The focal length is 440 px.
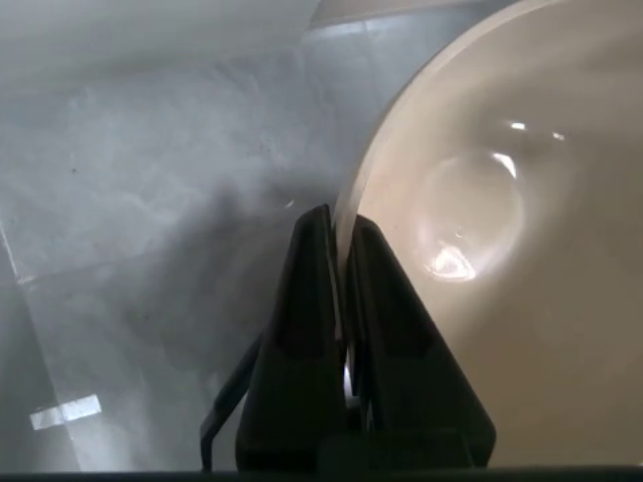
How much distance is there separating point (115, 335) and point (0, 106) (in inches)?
14.14

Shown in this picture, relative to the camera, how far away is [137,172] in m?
0.62

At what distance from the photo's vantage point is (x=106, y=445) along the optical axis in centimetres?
67.8

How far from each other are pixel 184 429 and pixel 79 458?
169 mm

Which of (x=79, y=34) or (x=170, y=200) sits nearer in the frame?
(x=79, y=34)

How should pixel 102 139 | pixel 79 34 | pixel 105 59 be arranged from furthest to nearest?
1. pixel 102 139
2. pixel 105 59
3. pixel 79 34

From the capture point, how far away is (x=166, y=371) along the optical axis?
67.6cm

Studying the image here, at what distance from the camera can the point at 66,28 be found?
327 millimetres

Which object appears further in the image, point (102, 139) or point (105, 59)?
point (102, 139)

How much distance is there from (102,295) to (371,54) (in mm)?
540

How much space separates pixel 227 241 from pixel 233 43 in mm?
294

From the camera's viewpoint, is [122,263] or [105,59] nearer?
[105,59]

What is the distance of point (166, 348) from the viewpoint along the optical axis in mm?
671

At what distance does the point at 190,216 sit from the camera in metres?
0.65

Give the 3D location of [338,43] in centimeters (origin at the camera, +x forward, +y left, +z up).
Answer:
(64.5, -2.2, 29.0)

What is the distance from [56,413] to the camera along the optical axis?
64.5cm

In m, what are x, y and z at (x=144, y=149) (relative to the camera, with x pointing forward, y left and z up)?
(0.620, 0.257, 0.132)

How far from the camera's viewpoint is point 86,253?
0.63 meters

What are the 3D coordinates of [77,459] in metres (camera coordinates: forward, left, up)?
(0.671, 0.391, -0.349)

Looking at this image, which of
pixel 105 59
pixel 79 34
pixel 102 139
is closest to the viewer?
pixel 79 34

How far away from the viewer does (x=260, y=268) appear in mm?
677

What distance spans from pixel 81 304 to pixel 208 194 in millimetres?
253

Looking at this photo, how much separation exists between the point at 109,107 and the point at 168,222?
17.9cm
